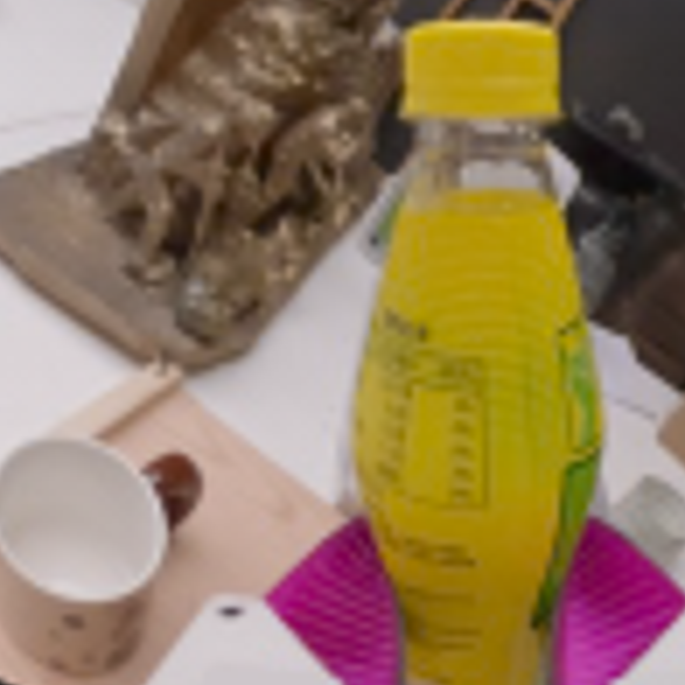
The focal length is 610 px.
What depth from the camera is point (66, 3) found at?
0.925 meters

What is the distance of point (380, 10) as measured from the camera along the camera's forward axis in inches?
22.94

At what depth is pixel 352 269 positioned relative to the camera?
2.364 ft

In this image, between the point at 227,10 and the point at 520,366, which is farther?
the point at 227,10

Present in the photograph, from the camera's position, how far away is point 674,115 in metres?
1.932

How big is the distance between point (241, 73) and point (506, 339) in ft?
1.640

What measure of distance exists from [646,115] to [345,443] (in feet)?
6.820

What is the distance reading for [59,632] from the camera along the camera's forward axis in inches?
8.77

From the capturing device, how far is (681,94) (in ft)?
6.206

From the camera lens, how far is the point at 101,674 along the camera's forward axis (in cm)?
26.1

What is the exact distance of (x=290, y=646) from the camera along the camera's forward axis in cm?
9.8

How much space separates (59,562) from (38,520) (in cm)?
2.9

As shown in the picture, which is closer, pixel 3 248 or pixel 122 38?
pixel 3 248

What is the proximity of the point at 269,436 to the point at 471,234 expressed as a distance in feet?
1.263

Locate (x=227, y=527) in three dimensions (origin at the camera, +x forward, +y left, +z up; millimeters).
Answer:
(380, 79, -119)

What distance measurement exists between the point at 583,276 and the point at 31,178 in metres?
0.695

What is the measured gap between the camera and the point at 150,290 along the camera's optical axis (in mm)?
454

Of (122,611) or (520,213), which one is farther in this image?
(122,611)

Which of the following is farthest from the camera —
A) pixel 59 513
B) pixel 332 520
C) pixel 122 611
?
pixel 332 520

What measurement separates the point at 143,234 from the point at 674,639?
0.443 m

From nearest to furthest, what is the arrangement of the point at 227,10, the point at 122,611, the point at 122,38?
the point at 122,611 < the point at 227,10 < the point at 122,38

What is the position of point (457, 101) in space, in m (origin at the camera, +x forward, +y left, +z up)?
(0.092, -0.018, 0.039)

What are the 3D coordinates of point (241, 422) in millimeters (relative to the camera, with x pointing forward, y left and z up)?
(459, 79, -61)
